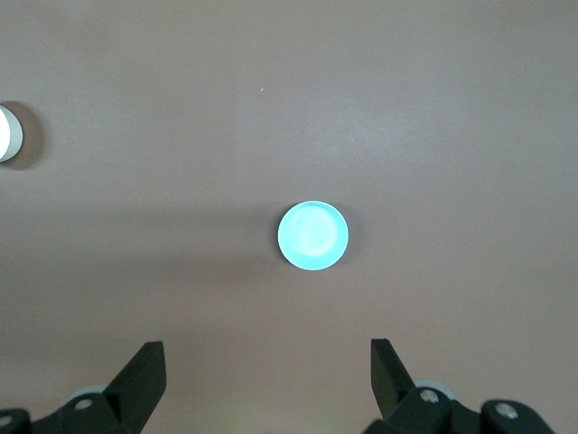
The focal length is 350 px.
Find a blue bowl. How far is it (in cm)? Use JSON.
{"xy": [313, 234], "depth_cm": 63.3}
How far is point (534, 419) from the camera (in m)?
0.092
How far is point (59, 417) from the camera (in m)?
0.101
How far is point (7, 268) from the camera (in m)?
0.663
